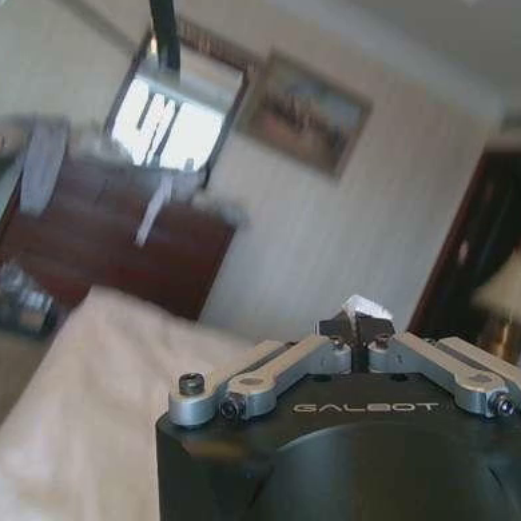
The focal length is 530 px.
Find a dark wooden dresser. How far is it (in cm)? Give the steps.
Pixel: (74, 247)
Opposite edges: (4, 216), (219, 263)
Size in the image = sqrt((219 - 4)^2 + (263 - 216)^2) = 220 px
Real size ≈ 114.4 cm
Distance from the camera = focal length * real size / size in the image = 530 * 114.4 / 220 = 275.6 cm
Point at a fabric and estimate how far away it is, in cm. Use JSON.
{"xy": [71, 454], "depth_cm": 74.6}
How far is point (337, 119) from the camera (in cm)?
367.9
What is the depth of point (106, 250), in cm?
286.7
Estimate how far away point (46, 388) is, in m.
0.923
